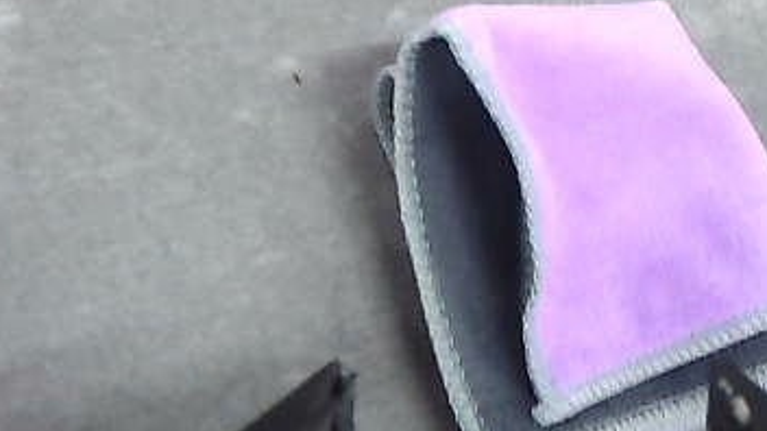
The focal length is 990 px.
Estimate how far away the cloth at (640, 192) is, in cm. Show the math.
Physical size ≈ 10.0 cm
Endpoints: (419, 280), (761, 145)
Size in the image = √((761 − 419)² + (280 − 145)²) = 368 px
Depth = focal length × physical size / size in the image = 990 × 10.0 / 368 = 26.9 cm
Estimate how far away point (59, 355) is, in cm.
24.3
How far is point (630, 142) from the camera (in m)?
0.263
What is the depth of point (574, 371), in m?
0.234
